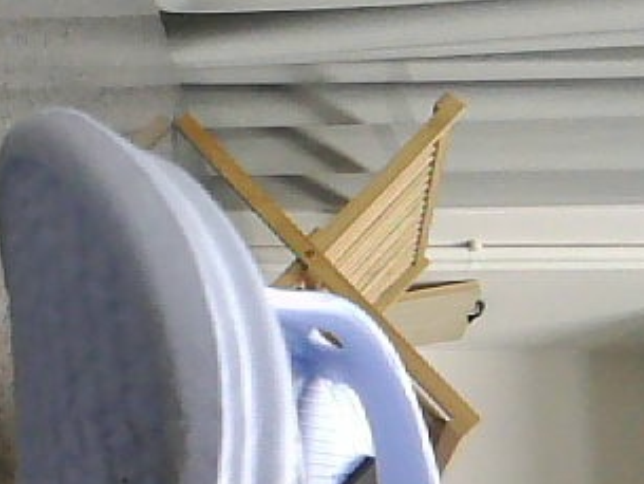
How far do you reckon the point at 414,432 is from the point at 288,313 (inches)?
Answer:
1.7 in
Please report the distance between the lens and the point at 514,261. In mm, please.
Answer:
1587 mm
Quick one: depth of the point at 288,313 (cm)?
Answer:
26.4 cm
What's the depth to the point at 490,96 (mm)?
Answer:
1150 mm
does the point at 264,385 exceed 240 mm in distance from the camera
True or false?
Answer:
False
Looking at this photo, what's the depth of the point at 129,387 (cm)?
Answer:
13.0 cm
